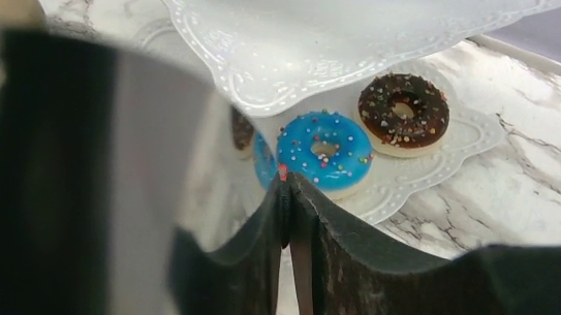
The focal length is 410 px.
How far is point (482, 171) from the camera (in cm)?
30.6
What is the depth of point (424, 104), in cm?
30.3
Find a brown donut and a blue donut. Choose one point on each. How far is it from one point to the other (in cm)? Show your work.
Brown donut: at (403, 109), depth ≈ 30.8 cm
Blue donut: at (322, 146), depth ≈ 28.6 cm
Difference in the image plane ≈ 7.1 cm
Depth difference = 30.8 - 28.6 = 2.2 cm
Straight-line distance = sqrt(difference in the image plane^2 + depth difference^2) = sqrt(7.1^2 + 2.2^2) = 7.4 cm
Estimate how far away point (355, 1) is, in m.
0.211
